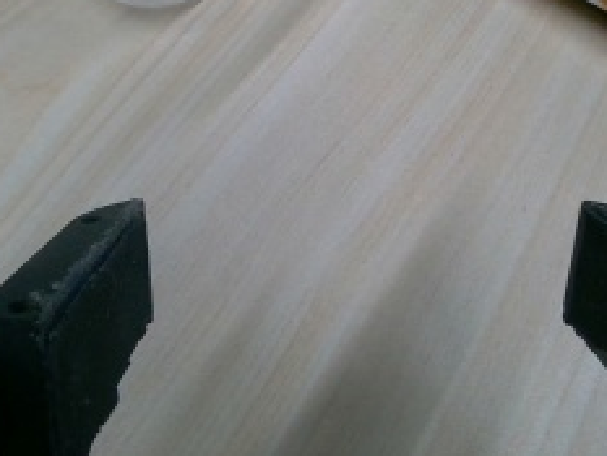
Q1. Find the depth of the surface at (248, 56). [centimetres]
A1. Around 16.7cm.

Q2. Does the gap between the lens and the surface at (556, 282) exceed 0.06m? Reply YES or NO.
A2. YES

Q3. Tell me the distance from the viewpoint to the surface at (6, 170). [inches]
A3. Approximately 5.8in.

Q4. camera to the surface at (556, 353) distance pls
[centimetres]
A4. Roughly 13.9cm.

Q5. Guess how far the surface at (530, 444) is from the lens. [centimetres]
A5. That's 13.1cm.

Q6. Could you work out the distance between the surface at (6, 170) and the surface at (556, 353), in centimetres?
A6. I'd say 14.8cm.

